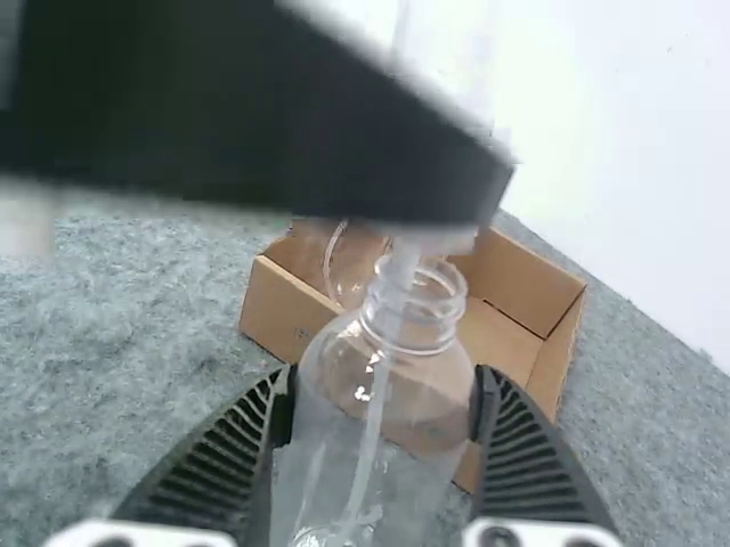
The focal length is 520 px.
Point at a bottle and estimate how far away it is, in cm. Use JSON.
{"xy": [350, 489], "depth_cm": 12.5}
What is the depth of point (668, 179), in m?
0.365
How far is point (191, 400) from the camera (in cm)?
22.9
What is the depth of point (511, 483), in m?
0.088
